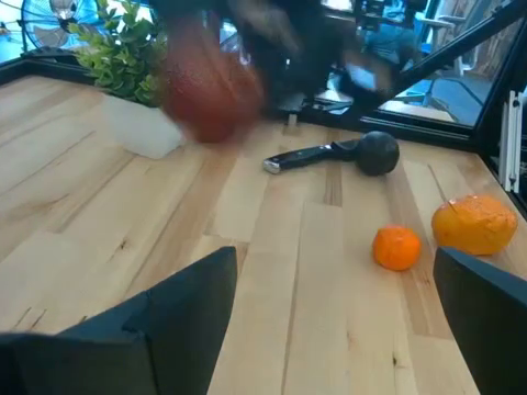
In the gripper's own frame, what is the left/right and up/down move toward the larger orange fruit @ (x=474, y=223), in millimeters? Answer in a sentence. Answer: Aligning the claw with the larger orange fruit @ (x=474, y=223) in the tool frame takes 144 mm right and 78 mm down.
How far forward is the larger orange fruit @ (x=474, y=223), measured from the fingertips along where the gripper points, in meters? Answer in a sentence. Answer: The axial distance from the jaws to the larger orange fruit @ (x=474, y=223) is 0.210 m.
